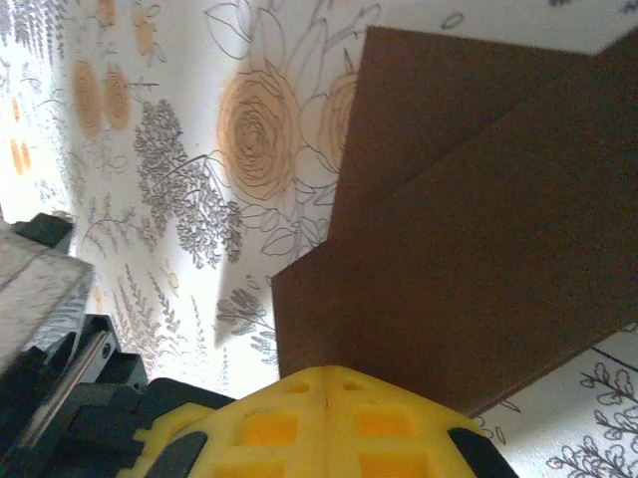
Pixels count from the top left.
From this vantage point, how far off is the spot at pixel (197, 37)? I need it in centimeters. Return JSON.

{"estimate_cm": 12.9}

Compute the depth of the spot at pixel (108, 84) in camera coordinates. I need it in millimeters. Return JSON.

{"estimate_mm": 186}

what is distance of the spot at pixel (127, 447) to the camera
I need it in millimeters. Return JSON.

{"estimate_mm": 107}

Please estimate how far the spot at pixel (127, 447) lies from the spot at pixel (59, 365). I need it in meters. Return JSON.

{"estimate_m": 0.039}

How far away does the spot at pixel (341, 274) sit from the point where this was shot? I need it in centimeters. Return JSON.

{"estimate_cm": 9.2}

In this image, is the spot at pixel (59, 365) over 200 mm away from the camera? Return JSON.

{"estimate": false}

